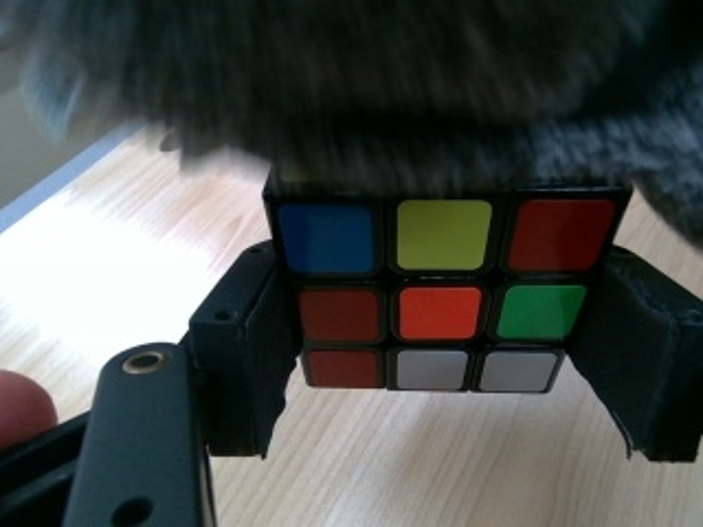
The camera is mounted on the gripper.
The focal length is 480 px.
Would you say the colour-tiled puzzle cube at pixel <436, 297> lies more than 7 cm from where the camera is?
Yes.
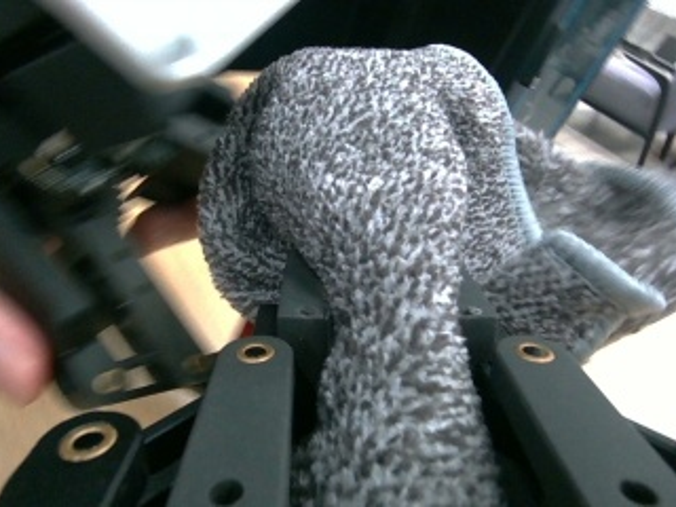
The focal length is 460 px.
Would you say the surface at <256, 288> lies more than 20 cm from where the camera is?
No.
